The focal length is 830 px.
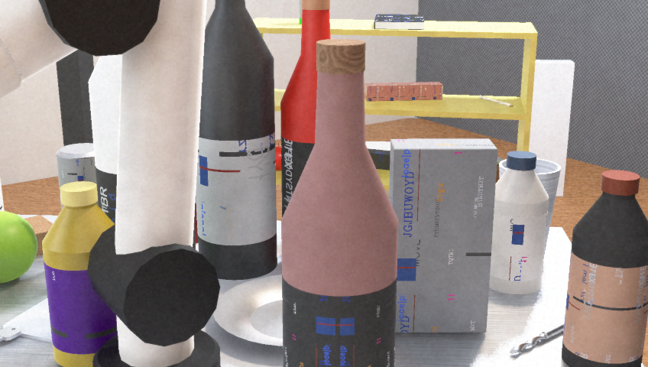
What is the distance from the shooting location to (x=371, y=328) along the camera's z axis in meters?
0.53

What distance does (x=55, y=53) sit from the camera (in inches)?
22.06

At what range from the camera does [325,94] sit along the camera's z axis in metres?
0.51

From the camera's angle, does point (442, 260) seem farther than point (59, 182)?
No

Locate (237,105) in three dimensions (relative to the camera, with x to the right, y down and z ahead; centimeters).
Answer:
(-8.8, -8.0, 84.7)

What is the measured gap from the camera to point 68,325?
709mm

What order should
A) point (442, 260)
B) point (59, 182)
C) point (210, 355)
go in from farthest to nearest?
point (59, 182) > point (442, 260) > point (210, 355)

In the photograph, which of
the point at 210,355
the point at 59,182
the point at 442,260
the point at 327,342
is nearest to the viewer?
the point at 327,342

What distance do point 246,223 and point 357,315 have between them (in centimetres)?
38.2

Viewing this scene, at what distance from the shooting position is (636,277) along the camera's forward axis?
68.5 centimetres

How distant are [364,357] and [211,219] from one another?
1.290 feet

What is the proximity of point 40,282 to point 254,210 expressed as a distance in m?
0.25

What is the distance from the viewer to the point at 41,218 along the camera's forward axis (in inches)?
40.16

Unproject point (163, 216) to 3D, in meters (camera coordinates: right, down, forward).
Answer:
(-0.119, 0.025, 0.622)

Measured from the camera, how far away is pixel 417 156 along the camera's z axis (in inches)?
28.93

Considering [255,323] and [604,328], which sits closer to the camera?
[604,328]

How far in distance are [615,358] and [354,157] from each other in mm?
340

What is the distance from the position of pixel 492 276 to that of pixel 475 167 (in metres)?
0.19

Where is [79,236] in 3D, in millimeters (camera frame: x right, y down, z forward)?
(-203, 44, 693)

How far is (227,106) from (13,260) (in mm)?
278

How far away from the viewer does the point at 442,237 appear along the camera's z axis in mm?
757

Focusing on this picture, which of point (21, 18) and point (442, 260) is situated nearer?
point (21, 18)

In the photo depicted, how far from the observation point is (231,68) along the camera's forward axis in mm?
836
